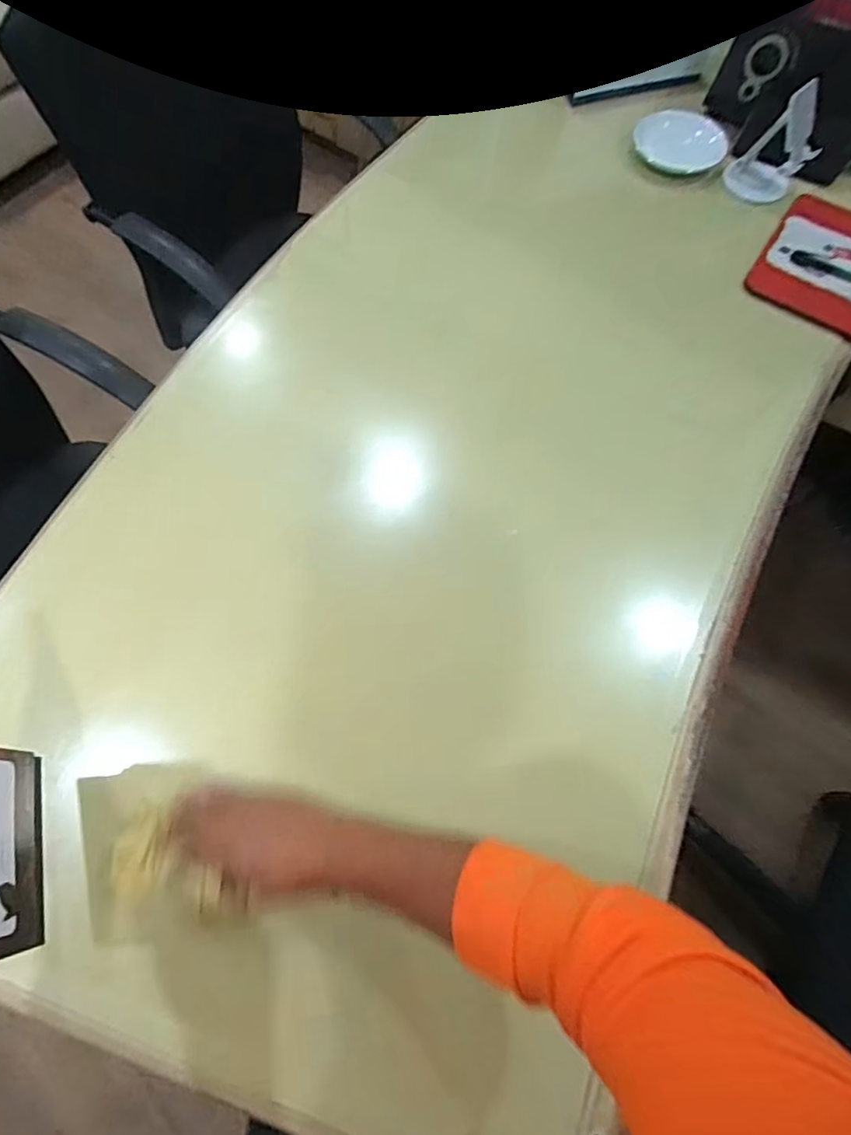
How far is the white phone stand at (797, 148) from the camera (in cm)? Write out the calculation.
Edge pixels: (819, 82), (724, 185)
Physical size: about 20.9 cm
Size in the image = sqrt((819 - 724)^2 + (185 - 82)^2) = 140 px
Focal length: about 560 px
Depth = focal length * physical size / size in the image = 560 * 20.9 / 140 = 83.6 cm
